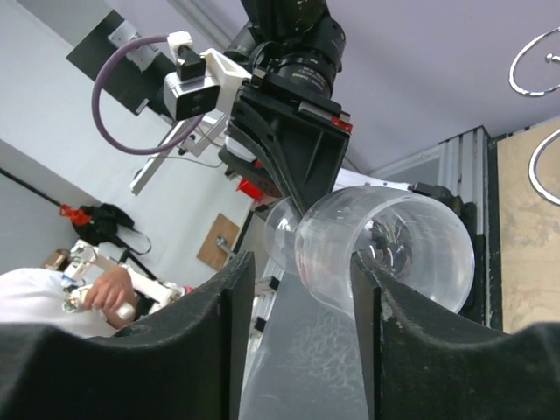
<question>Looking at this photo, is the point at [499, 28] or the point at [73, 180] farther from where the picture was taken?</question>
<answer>the point at [73, 180]</answer>
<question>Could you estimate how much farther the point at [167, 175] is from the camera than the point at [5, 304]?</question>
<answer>1.88 m</answer>
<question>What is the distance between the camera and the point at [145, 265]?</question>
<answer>2.60 m</answer>
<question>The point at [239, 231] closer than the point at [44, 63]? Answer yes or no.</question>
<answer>no</answer>
